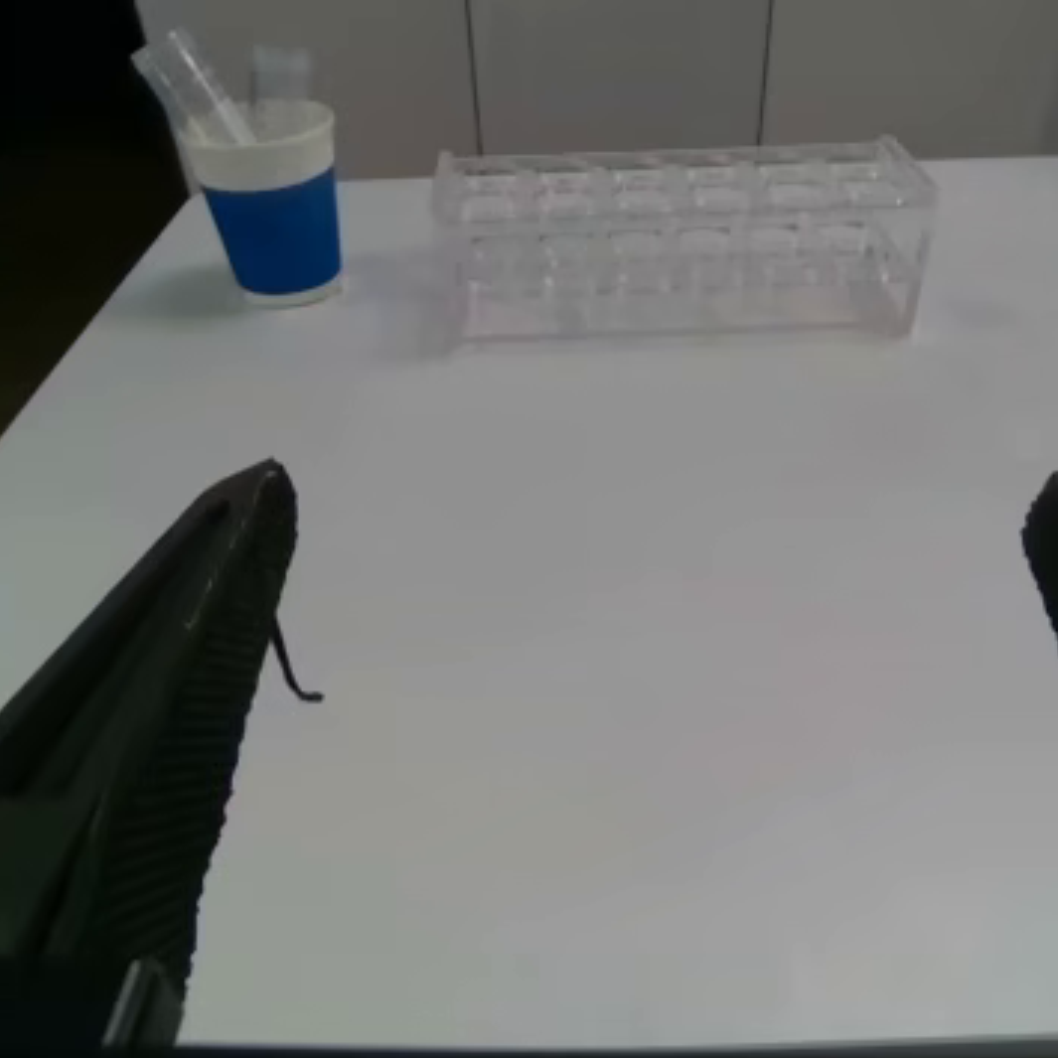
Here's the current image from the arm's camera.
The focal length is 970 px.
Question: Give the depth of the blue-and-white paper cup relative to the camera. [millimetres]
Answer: About 481 mm.

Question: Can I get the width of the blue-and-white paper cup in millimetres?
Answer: I'd say 66 mm.

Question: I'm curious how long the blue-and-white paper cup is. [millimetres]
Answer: around 102 mm

